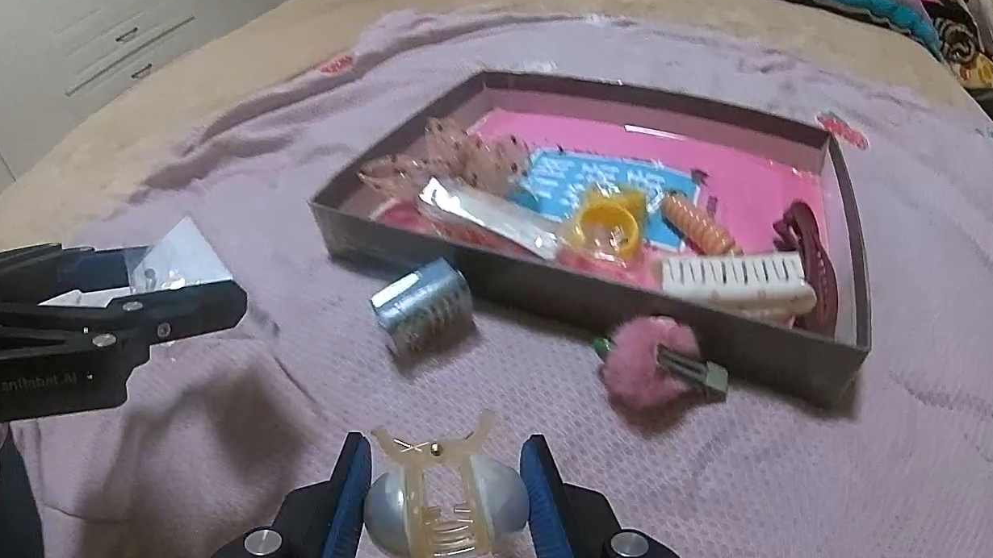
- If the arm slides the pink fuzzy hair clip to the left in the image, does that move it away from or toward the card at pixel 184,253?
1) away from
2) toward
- 2)
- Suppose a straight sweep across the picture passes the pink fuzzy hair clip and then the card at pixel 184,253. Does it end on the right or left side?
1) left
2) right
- 1)
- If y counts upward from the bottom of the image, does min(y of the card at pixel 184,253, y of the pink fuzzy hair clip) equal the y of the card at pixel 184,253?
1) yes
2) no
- 2)
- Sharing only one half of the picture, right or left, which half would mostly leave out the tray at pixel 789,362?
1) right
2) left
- 2)
